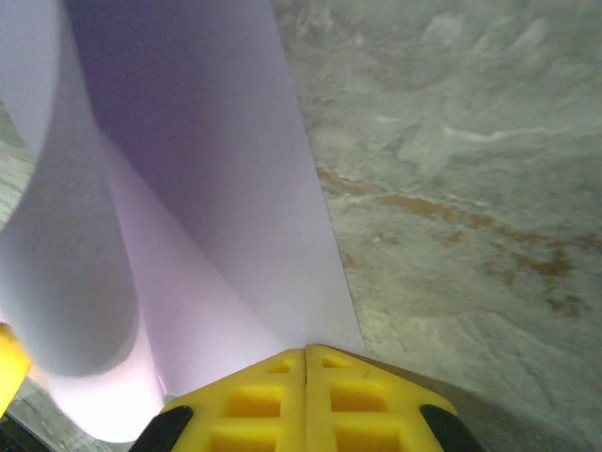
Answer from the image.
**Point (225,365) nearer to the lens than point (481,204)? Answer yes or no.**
No

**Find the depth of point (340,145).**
~7.0 cm

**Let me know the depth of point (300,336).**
~9.1 cm

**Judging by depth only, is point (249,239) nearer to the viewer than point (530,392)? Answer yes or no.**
No

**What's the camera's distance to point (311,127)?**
~7.2 cm

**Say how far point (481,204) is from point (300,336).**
~5.3 cm

